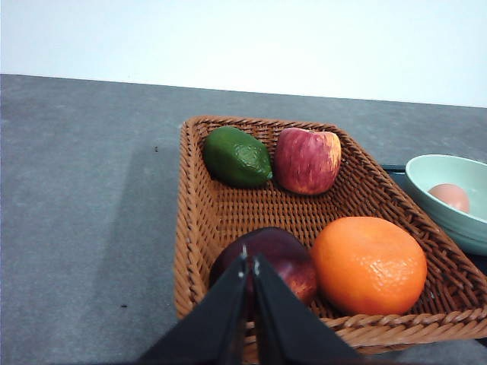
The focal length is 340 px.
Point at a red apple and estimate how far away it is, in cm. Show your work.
Position in the image: (307, 155)
Endpoints: (274, 157), (338, 166)
Apparent size = √((338 − 274)² + (166 − 157)²) = 65 px
True size ≈ 6.7 cm
Depth = focal length × true size / apparent size = 340 × 6.7 / 65 = 35.0 cm
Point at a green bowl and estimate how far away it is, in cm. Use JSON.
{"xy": [428, 170], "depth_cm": 39.3}
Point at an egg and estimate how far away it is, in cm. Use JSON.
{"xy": [452, 194], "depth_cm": 35.7}
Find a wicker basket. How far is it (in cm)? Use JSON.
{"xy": [215, 212], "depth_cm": 33.1}
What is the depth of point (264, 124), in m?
0.41
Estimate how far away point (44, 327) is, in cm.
22.5
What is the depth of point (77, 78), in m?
0.66
